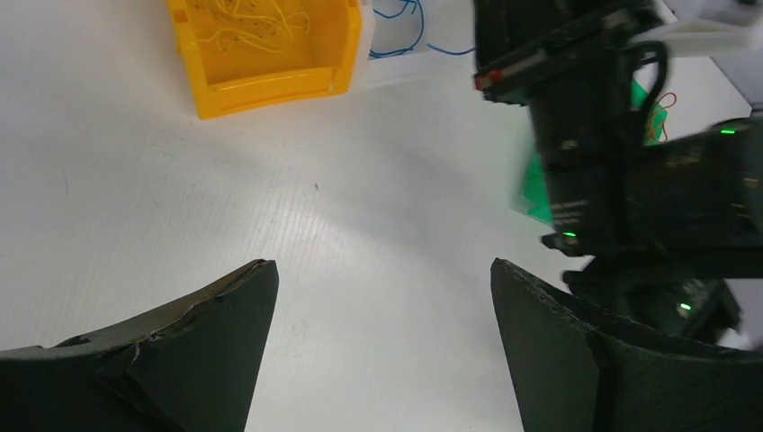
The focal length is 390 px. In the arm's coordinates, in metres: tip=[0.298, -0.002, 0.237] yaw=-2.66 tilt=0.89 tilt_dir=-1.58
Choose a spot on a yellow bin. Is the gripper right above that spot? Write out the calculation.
Yellow bin: pixel (270, 85)
Where the gripper would land: (260, 214)
Gap right in the image ≈ 0.001 m
Gap up in the image ≈ 0.099 m
Image right, in the arm's axes = (cos(yaw), sin(yaw)) = (cos(-2.66), sin(-2.66)) = (-0.886, -0.463)
Image up, in the arm's axes = (-sin(yaw), cos(yaw)) = (0.463, -0.886)
Move = gap right × image right + gap up × image up = 0.001 × (-0.886, -0.463) + 0.099 × (0.463, -0.886) = (0.045, -0.088) m
Goal = tip + move = (0.298, -0.002) + (0.045, -0.088) = (0.343, -0.090) m
Length of the move = √(0.045² + (-0.088)²) = 0.099 m
Lined up (within 0.02 m)? 0.099 ≥ 0.02, so no
